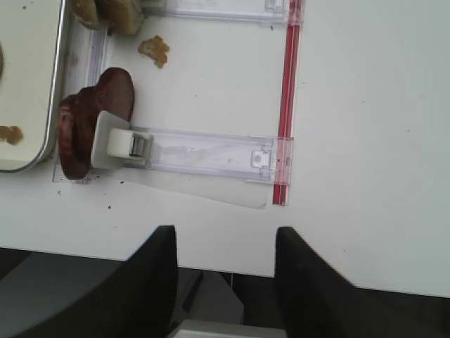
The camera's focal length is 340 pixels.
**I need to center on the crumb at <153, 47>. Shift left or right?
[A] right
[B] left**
B

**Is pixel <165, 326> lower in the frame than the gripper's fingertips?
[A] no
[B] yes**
B

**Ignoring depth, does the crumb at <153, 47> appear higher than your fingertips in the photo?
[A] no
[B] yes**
B

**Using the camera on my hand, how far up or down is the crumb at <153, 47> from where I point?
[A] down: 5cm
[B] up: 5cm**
B

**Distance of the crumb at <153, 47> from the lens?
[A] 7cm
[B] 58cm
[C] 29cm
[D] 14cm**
C

